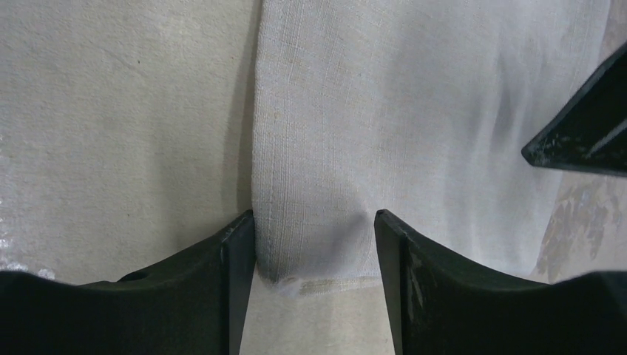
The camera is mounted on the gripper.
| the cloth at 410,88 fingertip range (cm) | 9.5 |
